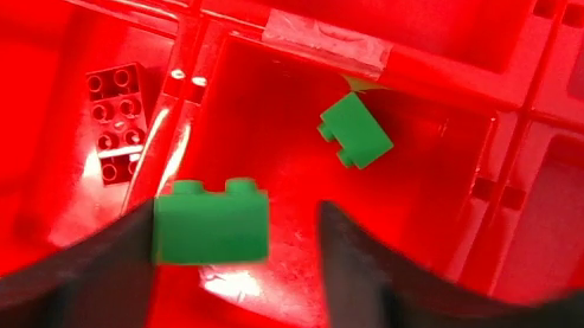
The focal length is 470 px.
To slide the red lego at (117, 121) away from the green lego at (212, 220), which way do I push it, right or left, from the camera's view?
left
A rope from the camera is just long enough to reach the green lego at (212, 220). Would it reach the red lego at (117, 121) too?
no
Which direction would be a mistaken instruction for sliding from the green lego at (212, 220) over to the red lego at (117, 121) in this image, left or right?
right
